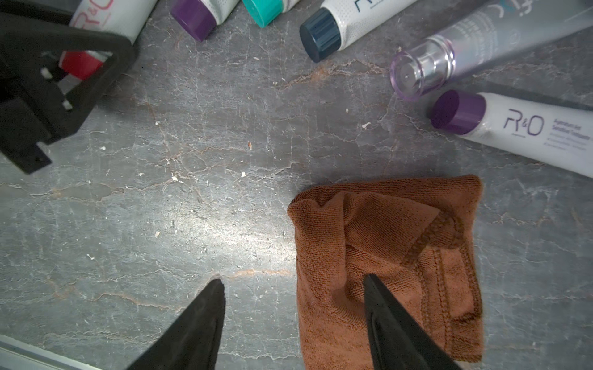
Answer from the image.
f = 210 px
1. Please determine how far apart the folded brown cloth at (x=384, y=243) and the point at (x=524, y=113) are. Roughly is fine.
Approx. 13 centimetres
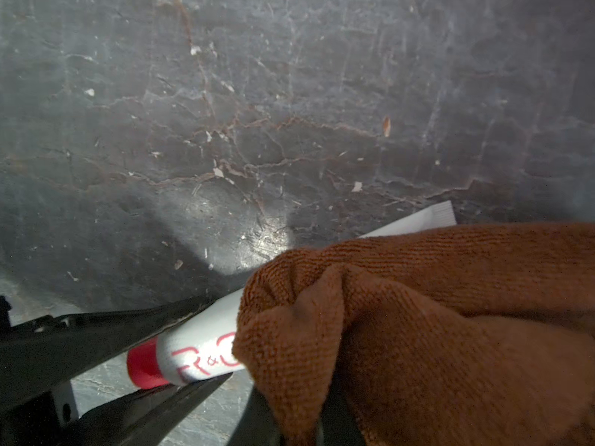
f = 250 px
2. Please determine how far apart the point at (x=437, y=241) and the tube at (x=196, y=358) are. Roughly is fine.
Approx. 11 centimetres
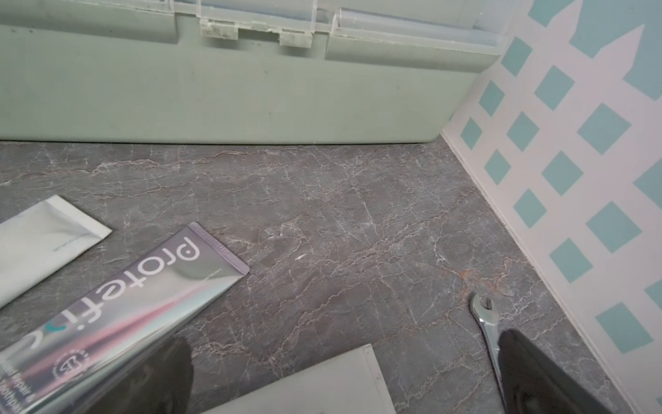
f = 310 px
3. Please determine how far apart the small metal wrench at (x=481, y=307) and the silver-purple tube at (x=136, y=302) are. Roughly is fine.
Approx. 23 centimetres
